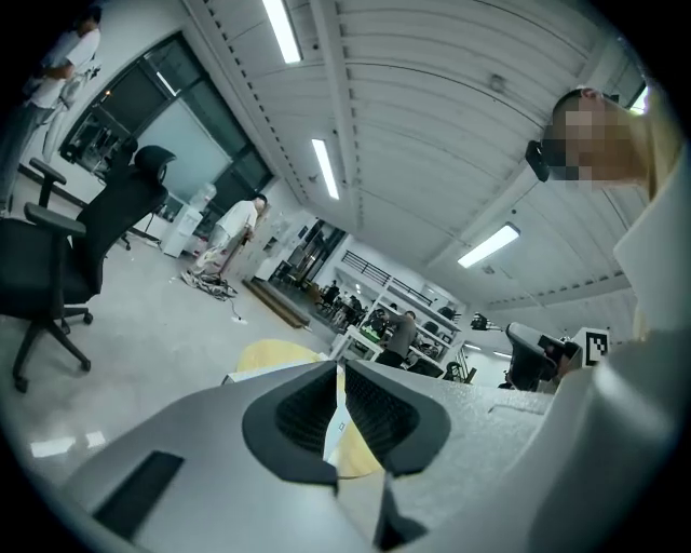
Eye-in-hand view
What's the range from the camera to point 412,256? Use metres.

4.08 m.

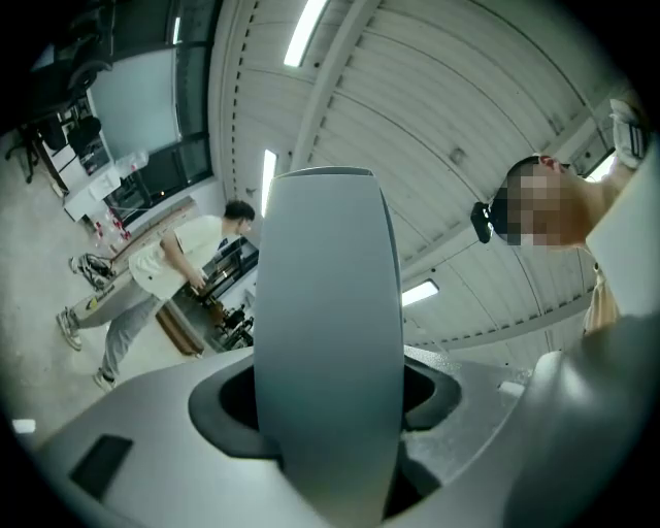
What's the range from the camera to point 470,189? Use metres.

1.15 m.

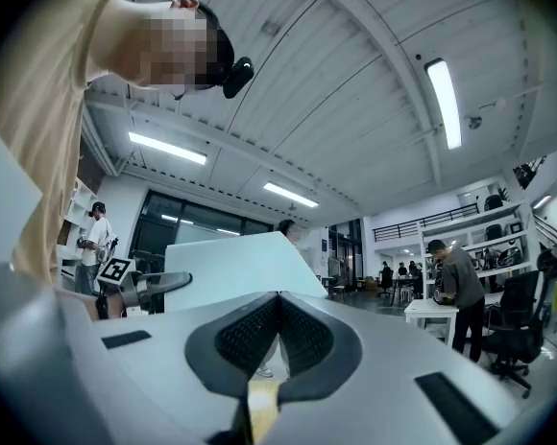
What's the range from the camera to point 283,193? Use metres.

2.67 m.

